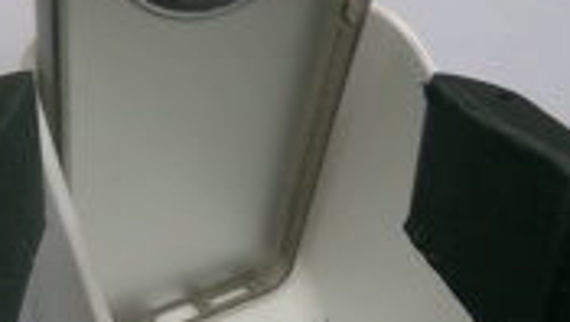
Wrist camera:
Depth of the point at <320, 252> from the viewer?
The point at <320, 252> sits 0.224 meters from the camera.
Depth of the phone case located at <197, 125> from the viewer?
The phone case located at <197, 125> sits 0.174 meters from the camera.
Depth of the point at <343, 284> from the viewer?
The point at <343, 284> sits 0.216 meters from the camera.
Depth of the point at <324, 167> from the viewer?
The point at <324, 167> sits 0.214 meters from the camera.
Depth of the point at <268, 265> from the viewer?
The point at <268, 265> sits 0.229 meters from the camera.
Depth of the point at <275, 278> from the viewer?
The point at <275, 278> sits 0.230 meters from the camera.
